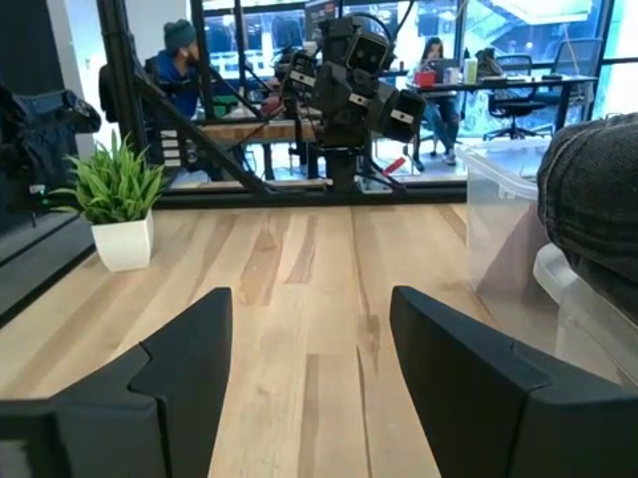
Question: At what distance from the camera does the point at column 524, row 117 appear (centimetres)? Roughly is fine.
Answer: Approx. 452 cm

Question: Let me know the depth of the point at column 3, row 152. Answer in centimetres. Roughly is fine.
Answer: Approx. 69 cm

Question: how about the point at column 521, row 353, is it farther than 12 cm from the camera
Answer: Nope

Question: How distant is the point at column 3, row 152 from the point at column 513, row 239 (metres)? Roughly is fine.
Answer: Approx. 0.79 m

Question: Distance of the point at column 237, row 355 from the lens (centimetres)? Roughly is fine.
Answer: Approx. 39 cm

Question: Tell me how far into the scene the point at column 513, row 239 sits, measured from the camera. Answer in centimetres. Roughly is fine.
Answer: Approx. 36 cm

